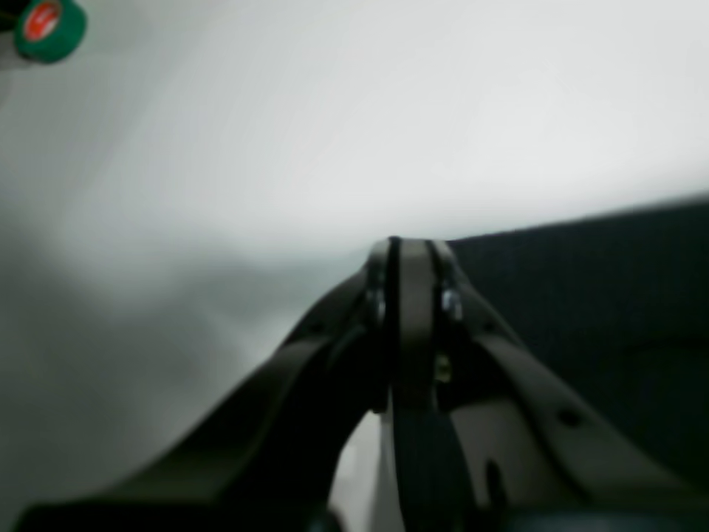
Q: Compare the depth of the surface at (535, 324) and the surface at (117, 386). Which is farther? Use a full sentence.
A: Between the surface at (535, 324) and the surface at (117, 386), the one lying at greater depth is the surface at (117, 386).
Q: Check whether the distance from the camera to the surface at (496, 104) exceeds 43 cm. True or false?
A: False.
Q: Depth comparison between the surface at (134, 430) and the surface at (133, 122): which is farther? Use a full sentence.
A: Looking at the surface at (134, 430) and the surface at (133, 122), the one further back is the surface at (133, 122).
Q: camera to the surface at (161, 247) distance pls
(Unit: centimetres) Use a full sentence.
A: From where the picture was taken, the surface at (161, 247) is about 27.3 cm away.
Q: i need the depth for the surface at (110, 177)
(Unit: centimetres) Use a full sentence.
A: The distance between the lens and the surface at (110, 177) is 29.5 cm.
